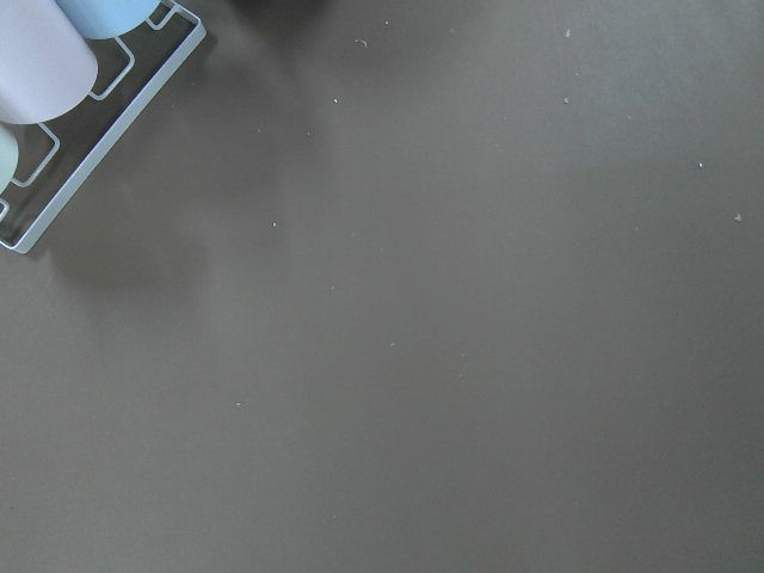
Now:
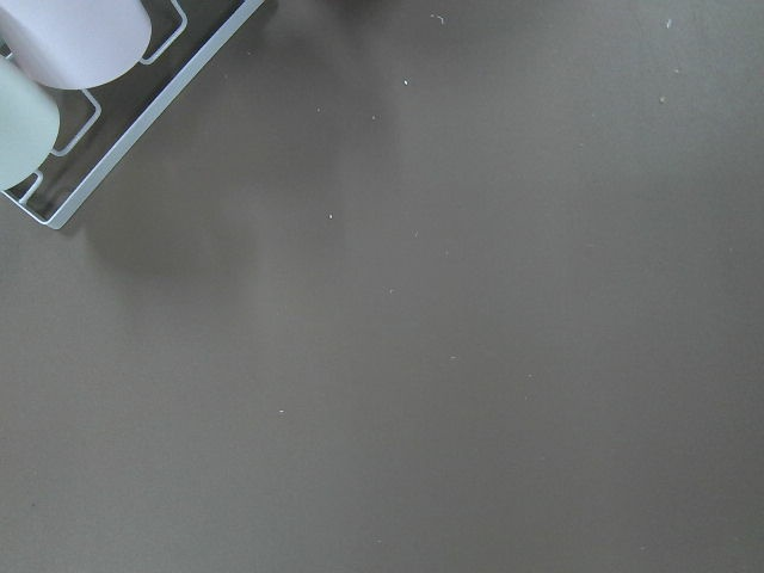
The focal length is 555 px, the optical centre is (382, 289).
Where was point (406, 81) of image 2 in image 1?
[336, 100]
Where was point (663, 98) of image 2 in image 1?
[567, 99]
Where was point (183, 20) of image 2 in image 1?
[130, 59]
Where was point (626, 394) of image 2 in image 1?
[551, 365]
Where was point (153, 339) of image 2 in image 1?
[117, 347]
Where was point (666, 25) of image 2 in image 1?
[566, 35]
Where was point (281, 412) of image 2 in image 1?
[238, 405]
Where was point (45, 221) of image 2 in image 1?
[12, 246]
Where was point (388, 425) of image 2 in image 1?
[337, 410]
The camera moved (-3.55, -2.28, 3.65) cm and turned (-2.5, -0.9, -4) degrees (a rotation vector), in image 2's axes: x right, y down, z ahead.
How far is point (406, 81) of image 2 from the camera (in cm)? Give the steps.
Match in image 1: (336, 100)
Lens distortion: small
Without the rotation = (336, 100) rotated by (2.5, 0.9, 4) degrees = (358, 70)
Disparity in x = 358 - 406 = -48 px
Pixels from centre = 358 - 382 = -24 px
Depth = (focal length * move right - pixels from centre * move ahead) / disparity = (555 * (-3.55) - (-24) * 3.65) / (-48) = (-1970.25 - (-87.6)) / (-48) = -1882.65 / (-48) = 39.2 cm
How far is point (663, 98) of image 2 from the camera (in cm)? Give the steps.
Match in image 1: (567, 99)
Lens distortion: small
Without the rotation = (567, 99) rotated by (2.5, 0.9, 4) degrees = (594, 84)
Disparity in x = 594 - 663 = -69 px
Pixels from centre = 594 - 382 = 212 px
Depth = (focal length * move right - pixels from centre * move ahead) / disparity = (555 * (-3.55) - 212 * 3.65) / (-69) = (-1970.25 - 773.8) / (-69) = -2744.05 / (-69) = 39.8 cm
